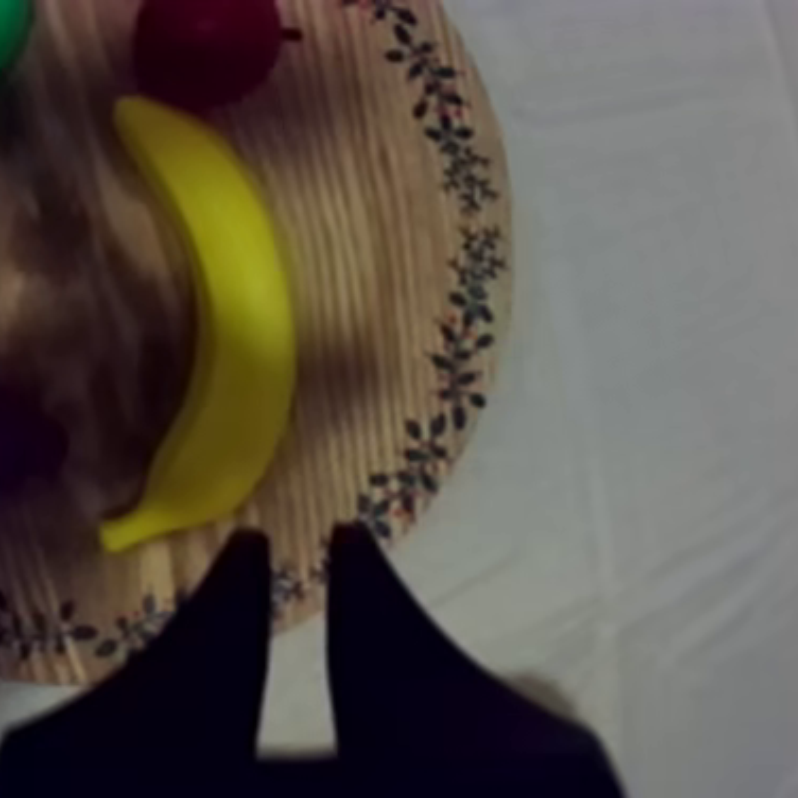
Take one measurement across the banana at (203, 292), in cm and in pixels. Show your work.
Actual size ≈ 12.6 cm
Edges: (195, 526), (209, 127)
Apparent size = √((209 − 195)² + (526 − 127)²) = 399 px
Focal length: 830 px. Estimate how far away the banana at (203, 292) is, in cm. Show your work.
Distance from the camera = focal length × actual size / apparent size = 830 × 12.6 / 399 = 26.2 cm
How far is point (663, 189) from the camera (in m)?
0.34
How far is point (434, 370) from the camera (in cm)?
29.6
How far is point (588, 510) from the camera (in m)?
0.34
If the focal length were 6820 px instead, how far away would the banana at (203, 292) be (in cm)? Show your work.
Distance from the camera = focal length × actual size / apparent size = 6820 × 12.6 / 399 = 215.4 cm
